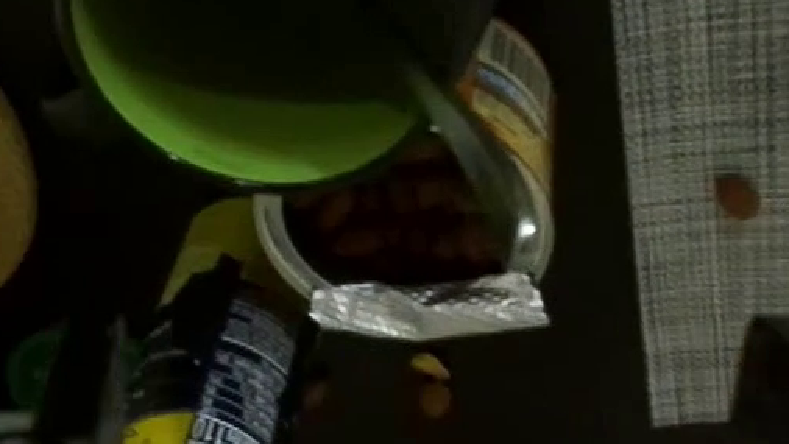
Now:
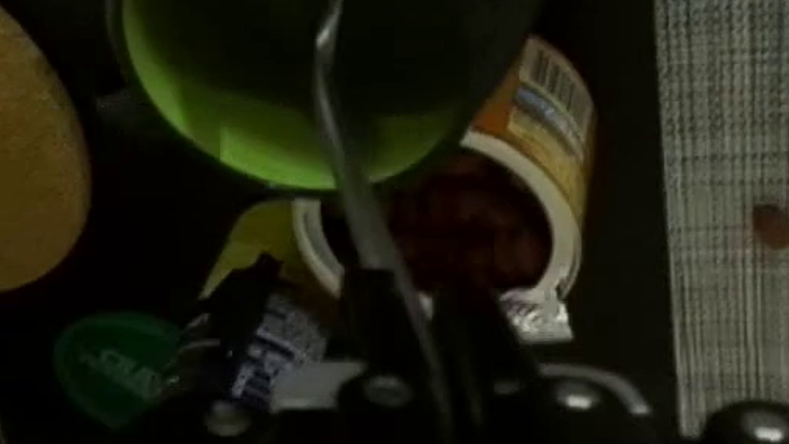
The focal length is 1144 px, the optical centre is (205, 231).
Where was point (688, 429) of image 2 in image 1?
[660, 411]
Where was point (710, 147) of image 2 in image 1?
[670, 119]
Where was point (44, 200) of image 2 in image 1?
out of view
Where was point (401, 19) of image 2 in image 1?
out of view
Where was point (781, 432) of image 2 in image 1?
on the gripper
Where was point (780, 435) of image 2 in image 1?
on the gripper
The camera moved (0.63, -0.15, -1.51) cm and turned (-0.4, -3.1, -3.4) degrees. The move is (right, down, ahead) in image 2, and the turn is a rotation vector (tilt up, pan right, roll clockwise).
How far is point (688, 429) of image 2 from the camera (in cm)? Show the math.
Same point in image 1: (660, 411)
Lens distortion: small
Corrected for the turn = (660, 411) rotated by (0.4, 3.1, 3.4) degrees = (721, 436)
Disparity in x = 721 − 688 = 33 px
Pixels from centre = 721 − 205 = 516 px
Depth = (focal length × move right − pixels from centre × move ahead) ÷ disparity = (1144 × 0.63 − 516 × (-1.51)) ÷ 33 = (720.72 − (-779.16)) ÷ 33 = 1499.88 ÷ 33 = 45.5 cm
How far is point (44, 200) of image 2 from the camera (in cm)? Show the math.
Same point in image 1: out of view, so can't triangulate
Estimated depth ≈ 48.5 cm
